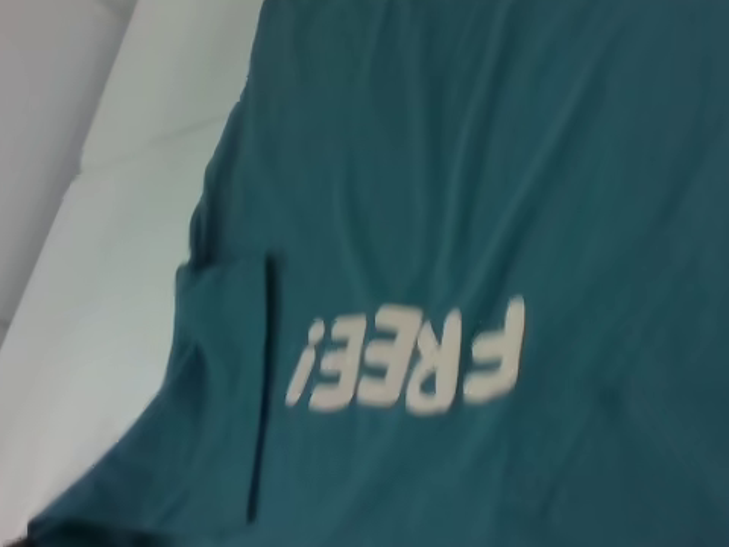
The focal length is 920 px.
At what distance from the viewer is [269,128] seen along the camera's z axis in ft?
2.276

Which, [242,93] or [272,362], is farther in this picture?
[242,93]

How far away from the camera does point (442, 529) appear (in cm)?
41.0

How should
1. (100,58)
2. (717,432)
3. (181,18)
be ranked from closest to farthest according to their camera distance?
(717,432)
(181,18)
(100,58)

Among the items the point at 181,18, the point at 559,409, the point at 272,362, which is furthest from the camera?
the point at 181,18

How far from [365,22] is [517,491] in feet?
1.262

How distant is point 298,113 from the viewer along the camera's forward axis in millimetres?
671

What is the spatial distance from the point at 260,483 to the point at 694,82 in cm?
30.9

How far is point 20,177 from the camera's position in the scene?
1.018 meters

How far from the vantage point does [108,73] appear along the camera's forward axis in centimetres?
108.6

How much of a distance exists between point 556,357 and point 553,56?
17.5cm

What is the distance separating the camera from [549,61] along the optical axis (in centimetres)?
49.1

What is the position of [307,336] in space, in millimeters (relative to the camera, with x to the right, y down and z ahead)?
(-34, 38, 549)

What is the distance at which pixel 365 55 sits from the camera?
636 millimetres

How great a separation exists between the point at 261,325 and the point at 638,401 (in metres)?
0.279

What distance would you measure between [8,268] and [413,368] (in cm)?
69.2

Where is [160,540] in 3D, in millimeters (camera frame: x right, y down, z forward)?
(-127, 166, 572)

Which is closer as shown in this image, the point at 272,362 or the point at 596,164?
the point at 596,164

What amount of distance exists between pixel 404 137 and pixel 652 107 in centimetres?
17.3

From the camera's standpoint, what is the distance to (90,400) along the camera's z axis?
2.429ft

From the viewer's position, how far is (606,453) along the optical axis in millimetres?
364

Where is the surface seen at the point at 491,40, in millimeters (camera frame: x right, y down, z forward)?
(73, -135, 537)
